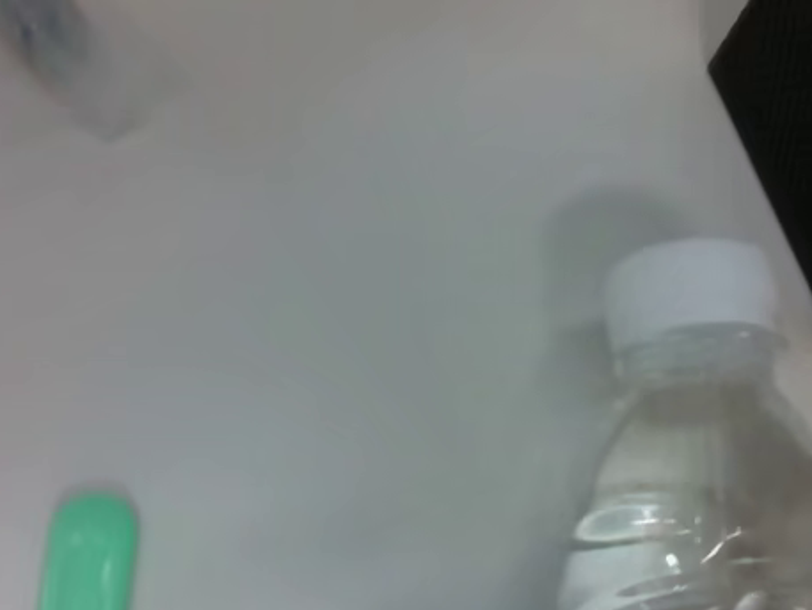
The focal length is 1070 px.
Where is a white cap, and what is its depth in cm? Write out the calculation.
Location: (686, 283)
Endpoints: (606, 304), (772, 277)
Size in the image = √((772 − 606)² + (304 − 277)²) = 168 px
Actual size ≈ 3.1 cm
Depth = focal length × actual size / size in the image = 1070 × 3.1 / 168 = 19.7 cm
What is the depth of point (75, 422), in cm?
21.0
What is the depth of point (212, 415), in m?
0.21
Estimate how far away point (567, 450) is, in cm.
22.3
